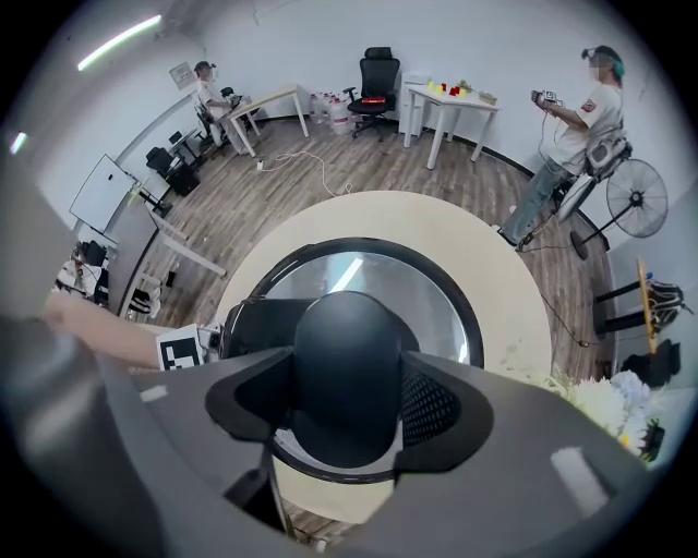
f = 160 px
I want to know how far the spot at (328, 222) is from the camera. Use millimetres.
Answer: Roughly 496 mm.
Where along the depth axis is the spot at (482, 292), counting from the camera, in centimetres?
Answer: It's about 37 cm away.
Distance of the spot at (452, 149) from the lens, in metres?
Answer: Looks like 1.67 m.
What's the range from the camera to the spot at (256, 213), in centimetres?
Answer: I'd say 160 cm.
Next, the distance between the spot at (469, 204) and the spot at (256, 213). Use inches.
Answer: 86 in or so.
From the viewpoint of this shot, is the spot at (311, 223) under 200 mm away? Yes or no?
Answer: No.
